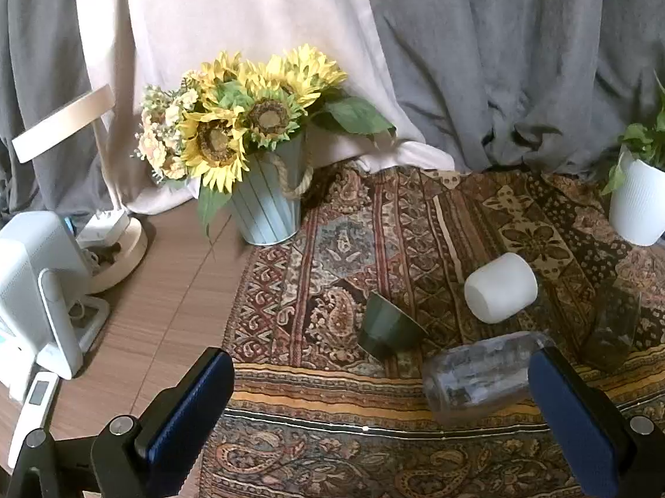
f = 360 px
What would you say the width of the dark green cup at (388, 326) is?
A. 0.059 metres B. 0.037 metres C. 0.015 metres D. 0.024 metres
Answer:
A
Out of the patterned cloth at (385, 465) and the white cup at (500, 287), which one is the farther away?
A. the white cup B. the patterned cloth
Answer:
A
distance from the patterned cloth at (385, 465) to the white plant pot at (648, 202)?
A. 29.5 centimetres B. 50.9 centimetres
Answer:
B
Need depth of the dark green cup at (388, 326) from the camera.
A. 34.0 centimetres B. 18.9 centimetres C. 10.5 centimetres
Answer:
A
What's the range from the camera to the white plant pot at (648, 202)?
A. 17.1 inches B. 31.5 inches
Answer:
A
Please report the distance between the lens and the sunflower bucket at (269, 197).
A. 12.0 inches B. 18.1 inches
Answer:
B
